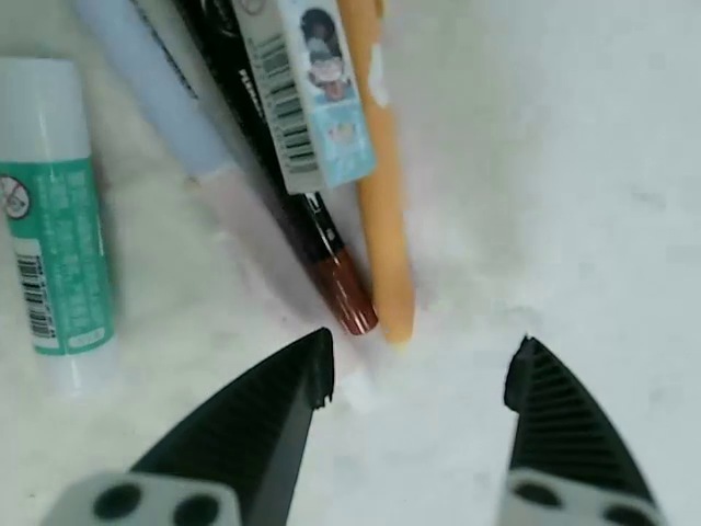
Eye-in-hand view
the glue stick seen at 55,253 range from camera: 118 mm
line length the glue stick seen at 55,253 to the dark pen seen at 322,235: 64 mm
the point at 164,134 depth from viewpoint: 124 mm
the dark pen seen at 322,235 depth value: 133 mm
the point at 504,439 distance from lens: 166 mm
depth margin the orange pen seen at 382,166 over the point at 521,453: 39 mm
